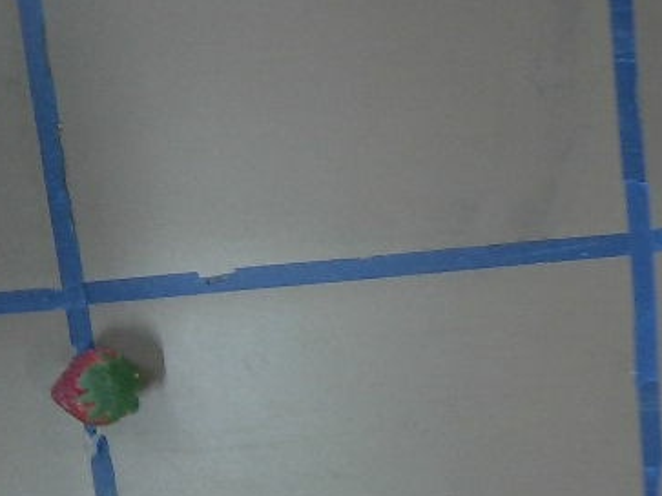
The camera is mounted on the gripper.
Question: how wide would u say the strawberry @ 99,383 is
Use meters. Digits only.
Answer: 0.031

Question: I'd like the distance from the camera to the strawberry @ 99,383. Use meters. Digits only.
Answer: 0.338

